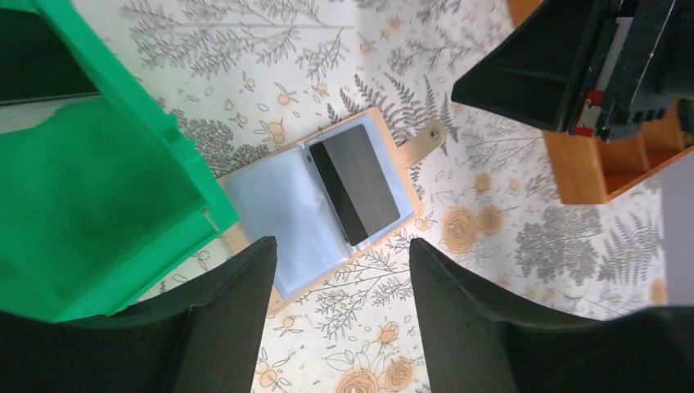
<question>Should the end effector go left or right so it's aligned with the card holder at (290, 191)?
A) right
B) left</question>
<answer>B</answer>
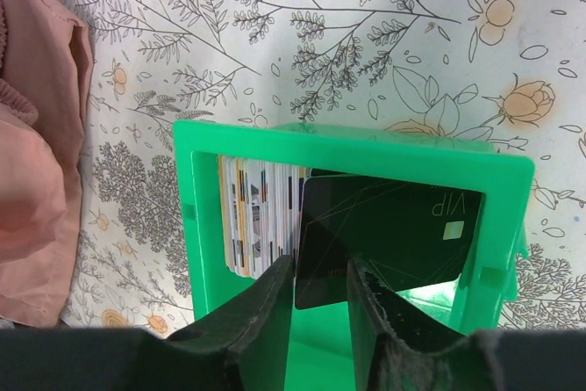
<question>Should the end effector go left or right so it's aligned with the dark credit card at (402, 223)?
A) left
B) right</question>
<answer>B</answer>
